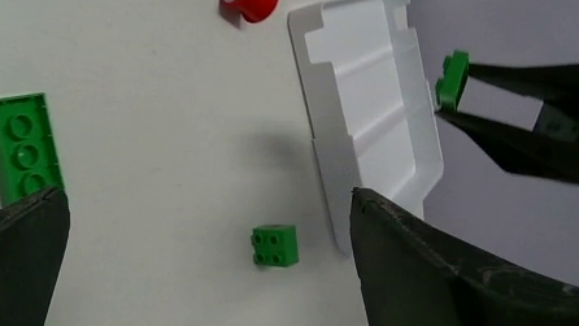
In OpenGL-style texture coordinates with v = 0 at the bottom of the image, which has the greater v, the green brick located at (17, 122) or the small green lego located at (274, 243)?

the green brick

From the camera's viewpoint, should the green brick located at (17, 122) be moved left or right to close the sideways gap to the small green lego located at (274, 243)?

right

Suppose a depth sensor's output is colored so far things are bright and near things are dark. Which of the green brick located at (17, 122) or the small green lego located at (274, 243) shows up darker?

the green brick

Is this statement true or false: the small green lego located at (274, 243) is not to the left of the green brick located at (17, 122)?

true

